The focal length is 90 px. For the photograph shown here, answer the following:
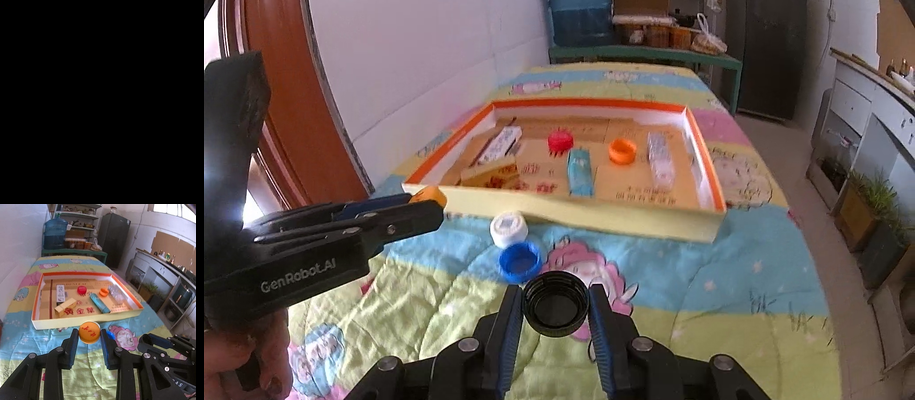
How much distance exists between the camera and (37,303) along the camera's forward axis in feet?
0.65

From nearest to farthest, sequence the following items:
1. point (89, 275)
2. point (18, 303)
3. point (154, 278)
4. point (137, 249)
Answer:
point (18, 303) < point (89, 275) < point (137, 249) < point (154, 278)

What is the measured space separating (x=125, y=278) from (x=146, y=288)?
82.4 centimetres

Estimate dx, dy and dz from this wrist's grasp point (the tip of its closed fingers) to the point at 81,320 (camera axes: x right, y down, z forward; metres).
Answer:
(-0.022, -0.003, 0.063)

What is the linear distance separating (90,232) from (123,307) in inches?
93.34

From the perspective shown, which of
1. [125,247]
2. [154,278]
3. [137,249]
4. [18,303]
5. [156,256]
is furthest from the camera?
[125,247]

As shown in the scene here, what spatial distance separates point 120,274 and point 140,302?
2.00 metres

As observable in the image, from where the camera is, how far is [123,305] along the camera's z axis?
0.30 meters

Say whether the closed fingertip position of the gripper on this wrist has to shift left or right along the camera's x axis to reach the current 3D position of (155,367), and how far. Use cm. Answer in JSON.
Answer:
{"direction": "right", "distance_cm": 5.9}

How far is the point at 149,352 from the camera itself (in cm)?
11.6

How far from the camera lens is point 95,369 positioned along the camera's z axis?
135 millimetres

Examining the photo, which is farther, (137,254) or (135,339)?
(137,254)

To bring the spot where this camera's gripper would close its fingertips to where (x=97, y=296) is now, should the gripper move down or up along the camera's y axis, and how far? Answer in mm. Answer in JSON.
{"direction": "up", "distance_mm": 58}

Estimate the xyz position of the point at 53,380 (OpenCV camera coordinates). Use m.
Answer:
(-0.028, 0.050, 0.038)

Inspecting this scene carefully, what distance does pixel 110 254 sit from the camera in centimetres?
204.4

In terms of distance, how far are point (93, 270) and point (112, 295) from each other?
23.8 centimetres

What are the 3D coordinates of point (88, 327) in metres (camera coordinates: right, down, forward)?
(-0.012, 0.033, 0.120)

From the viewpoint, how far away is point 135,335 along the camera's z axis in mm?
217

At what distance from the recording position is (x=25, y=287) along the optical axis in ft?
0.83

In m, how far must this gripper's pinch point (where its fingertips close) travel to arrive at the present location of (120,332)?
0.11

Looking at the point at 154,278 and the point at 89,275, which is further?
the point at 154,278

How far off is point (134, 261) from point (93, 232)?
1.13 m

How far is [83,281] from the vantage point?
359 millimetres

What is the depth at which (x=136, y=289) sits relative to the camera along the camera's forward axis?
59.45 inches

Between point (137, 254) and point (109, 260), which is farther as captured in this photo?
point (109, 260)

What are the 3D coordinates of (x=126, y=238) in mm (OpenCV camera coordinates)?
(730, -1589, 1858)

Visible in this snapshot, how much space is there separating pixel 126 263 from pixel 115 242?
0.64 meters
